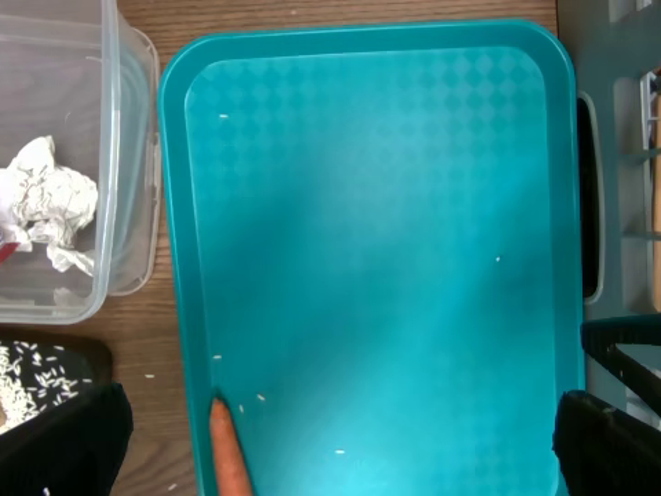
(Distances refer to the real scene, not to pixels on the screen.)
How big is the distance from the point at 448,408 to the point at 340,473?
0.099 m

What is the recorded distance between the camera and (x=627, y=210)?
29.1 cm

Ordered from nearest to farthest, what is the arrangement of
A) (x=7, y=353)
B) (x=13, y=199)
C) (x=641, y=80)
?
1. (x=641, y=80)
2. (x=13, y=199)
3. (x=7, y=353)

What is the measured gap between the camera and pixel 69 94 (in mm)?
326

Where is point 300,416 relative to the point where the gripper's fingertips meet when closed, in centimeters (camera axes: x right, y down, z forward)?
(-2.5, 9.7, 25.3)

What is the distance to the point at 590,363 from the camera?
347 millimetres

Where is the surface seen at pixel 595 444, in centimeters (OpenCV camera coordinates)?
(4.8, 3.6, 7.9)

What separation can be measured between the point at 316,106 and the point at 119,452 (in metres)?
0.283

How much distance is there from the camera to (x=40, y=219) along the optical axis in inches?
11.86

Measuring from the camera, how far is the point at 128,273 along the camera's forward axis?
327 millimetres

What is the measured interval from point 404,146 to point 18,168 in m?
0.265

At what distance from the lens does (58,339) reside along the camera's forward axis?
0.338 meters

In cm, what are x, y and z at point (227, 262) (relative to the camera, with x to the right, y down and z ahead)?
(-7.7, 1.1, 33.9)

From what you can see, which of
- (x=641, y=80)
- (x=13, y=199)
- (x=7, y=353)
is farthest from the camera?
(x=7, y=353)

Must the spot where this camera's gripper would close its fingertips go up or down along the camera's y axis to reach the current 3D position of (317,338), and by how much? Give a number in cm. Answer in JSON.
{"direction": "down", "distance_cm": 3.5}

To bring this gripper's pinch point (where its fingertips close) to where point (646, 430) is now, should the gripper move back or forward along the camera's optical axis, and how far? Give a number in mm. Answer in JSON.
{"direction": "back", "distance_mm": 23}

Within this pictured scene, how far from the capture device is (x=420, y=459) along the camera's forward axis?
0.354 m

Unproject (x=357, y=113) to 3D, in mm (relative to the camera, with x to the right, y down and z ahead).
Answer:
(20, -101, 335)

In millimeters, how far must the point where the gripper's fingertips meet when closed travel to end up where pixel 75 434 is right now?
49

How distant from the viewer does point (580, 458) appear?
0.085m

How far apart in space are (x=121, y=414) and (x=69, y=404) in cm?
1.7

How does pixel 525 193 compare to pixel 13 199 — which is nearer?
pixel 13 199

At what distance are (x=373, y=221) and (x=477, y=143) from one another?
0.325 ft

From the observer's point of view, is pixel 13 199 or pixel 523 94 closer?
pixel 13 199

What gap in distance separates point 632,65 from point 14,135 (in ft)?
1.388

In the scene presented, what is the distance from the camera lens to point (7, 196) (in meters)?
0.298
